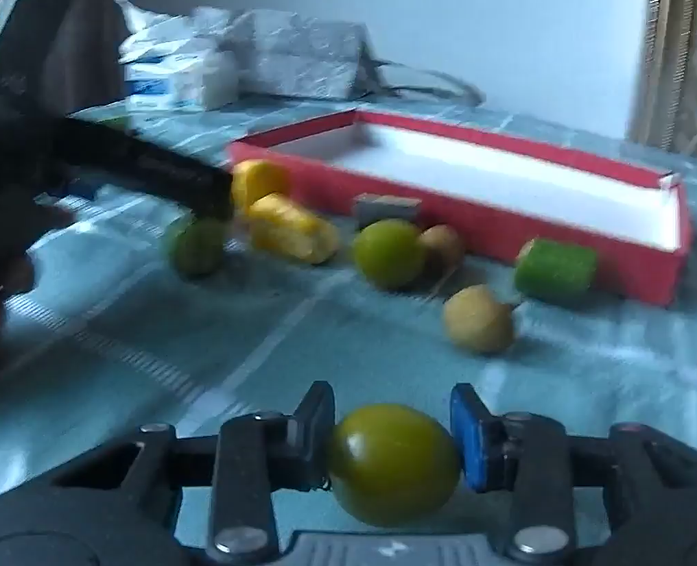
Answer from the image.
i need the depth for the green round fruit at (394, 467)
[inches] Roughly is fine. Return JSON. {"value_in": 4}
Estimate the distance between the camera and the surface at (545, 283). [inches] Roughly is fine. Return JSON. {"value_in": 10}
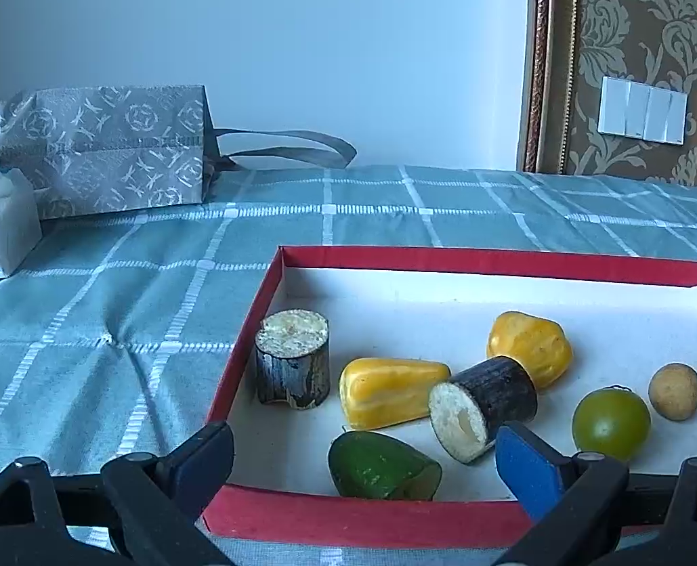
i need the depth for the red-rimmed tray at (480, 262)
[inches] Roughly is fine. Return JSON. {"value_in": 12}
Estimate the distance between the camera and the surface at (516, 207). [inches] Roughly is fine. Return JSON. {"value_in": 20}
